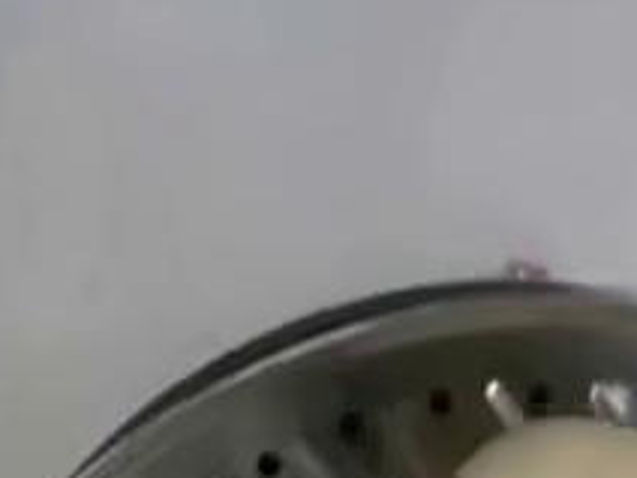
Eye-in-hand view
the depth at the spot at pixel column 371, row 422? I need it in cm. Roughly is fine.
Approximately 26 centimetres.
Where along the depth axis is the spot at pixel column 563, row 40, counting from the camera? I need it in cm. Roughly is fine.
I'd estimate 41 centimetres.
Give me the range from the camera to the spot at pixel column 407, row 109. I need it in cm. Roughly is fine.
Close to 41 centimetres.
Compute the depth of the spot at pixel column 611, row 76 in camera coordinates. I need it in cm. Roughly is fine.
Approximately 41 centimetres.
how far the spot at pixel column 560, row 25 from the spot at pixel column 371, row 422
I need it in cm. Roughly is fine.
Around 22 centimetres.
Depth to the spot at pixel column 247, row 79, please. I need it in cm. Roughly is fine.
41 centimetres.
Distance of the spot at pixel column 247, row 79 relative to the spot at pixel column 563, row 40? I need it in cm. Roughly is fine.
My estimate is 13 centimetres.
